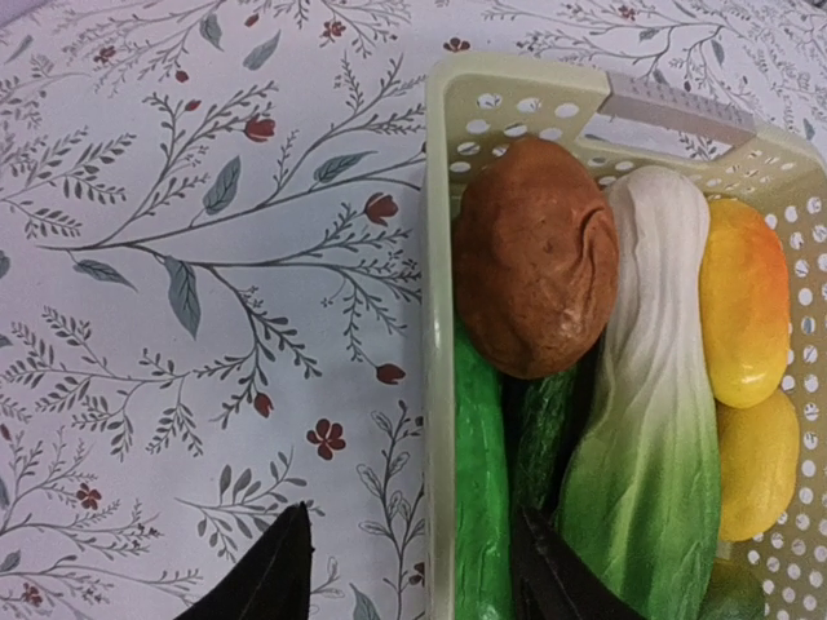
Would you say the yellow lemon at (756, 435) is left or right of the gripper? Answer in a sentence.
Pretty sure it's right.
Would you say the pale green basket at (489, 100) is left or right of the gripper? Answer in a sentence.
Pretty sure it's right.
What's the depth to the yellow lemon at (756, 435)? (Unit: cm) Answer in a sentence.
I'd say 14.8cm.
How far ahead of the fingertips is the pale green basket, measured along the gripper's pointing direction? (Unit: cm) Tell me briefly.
About 8.5cm, forward only.
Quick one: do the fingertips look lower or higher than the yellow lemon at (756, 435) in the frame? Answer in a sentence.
In the frame, the fingertips appear lower than the yellow lemon at (756, 435).
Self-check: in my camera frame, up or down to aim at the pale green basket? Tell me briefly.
Looks like up.
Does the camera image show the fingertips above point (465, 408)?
No.
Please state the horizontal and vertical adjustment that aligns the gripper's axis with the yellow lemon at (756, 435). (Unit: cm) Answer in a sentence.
It's 15.4cm right and 2.9cm down.
